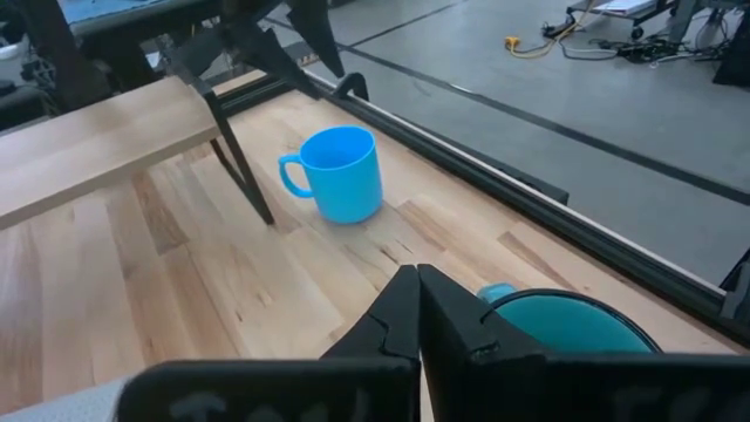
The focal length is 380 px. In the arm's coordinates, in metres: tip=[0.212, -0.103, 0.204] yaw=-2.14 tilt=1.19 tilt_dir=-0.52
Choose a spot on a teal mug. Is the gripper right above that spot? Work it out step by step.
Teal mug: pixel (571, 322)
Where the gripper would land: below the picture
Gap right in the picture ≈ 0.099 m
Gap up in the picture ≈ 0.063 m
Picture right, in the arm's axes = (cos(yaw), sin(yaw)) = (cos(-2.14), sin(-2.14)) = (-0.539, -0.842)
Picture up, in the arm's axes = (-sin(yaw), cos(yaw)) = (0.842, -0.539)
Move = gap right × picture right + gap up × picture up = 0.099 × (-0.539, -0.842) + 0.063 × (0.842, -0.539) = (0.000, -0.117) m
Goal = tip + move = (0.212, -0.103) + (0.000, -0.117) = (0.212, -0.220) m
Distance to move = √(0.000² + (-0.117)²) = 0.117 m
Lined up (within 0.02 m)? 0.117 ≥ 0.02, so no
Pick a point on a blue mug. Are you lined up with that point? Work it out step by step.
Blue mug: pixel (336, 157)
Where the gripper would land: below the picture
Gap right in the picture ≈ -0.080 m
Gap up in the picture ≈ 0.318 m
Picture right, in the arm's axes = (cos(yaw), sin(yaw)) = (cos(-2.14), sin(-2.14)) = (-0.539, -0.842)
Picture up, in the arm's axes = (-sin(yaw), cos(yaw)) = (0.842, -0.539)
Move = gap right × picture right + gap up × picture up = -0.080 × (-0.539, -0.842) + 0.318 × (0.842, -0.539) = (0.311, -0.104) m
Goal = tip + move = (0.212, -0.103) + (0.311, -0.104) = (0.523, -0.207) m
Distance to move = √(0.311² + (-0.104)²) = 0.328 m
Lined up (within 0.02 m)? 0.328 ≥ 0.02, so no
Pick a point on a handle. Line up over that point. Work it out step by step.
Handle: pixel (300, 192)
Where the gripper would land: below the picture
Gap right in the picture ≈ -0.131 m
Gap up in the picture ≈ 0.302 m
Picture right, in the arm's axes = (cos(yaw), sin(yaw)) = (cos(-2.14), sin(-2.14)) = (-0.539, -0.842)
Picture up, in the arm's axes = (-sin(yaw), cos(yaw)) = (0.842, -0.539)
Move = gap right × picture right + gap up × picture up = -0.131 × (-0.539, -0.842) + 0.302 × (0.842, -0.539) = (0.325, -0.052) m
Goal = tip + move = (0.212, -0.103) + (0.325, -0.052) = (0.537, -0.155) m
Distance to move = √(0.325² + (-0.052)²) = 0.329 m
Lined up already (within 0.02 m)? 0.329 ≥ 0.02, so no
